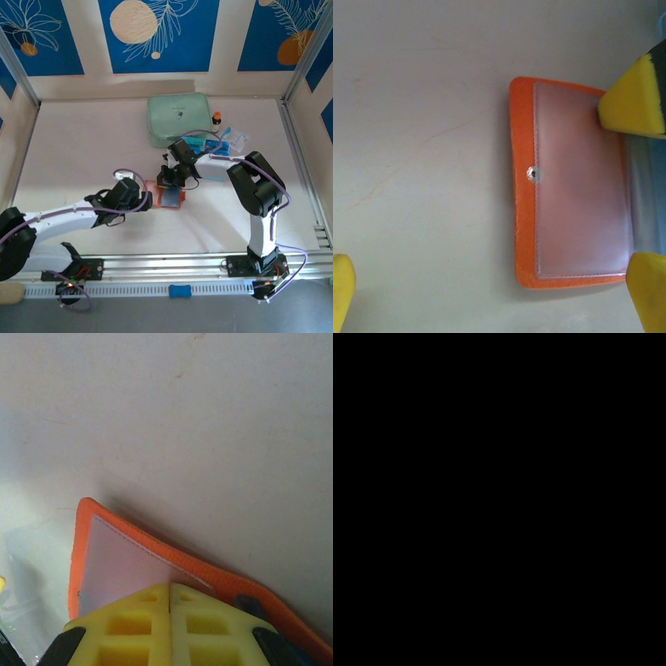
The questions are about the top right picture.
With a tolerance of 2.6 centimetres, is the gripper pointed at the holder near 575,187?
no
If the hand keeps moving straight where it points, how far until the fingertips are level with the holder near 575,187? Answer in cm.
4.8 centimetres
